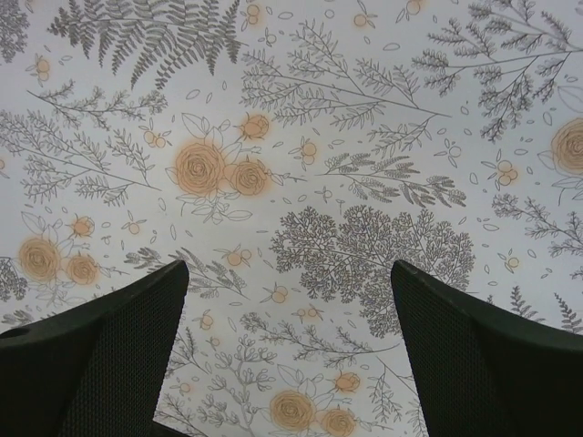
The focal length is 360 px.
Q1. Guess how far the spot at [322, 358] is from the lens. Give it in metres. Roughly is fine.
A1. 0.30 m

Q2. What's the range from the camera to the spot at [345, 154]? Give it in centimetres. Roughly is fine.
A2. 27 cm

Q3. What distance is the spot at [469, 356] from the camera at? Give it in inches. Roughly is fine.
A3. 3 in

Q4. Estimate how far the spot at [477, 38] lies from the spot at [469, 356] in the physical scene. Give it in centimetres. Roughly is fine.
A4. 24 cm

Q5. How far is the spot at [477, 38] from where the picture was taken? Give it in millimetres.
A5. 245 mm

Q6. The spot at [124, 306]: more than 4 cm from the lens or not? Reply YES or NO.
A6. YES

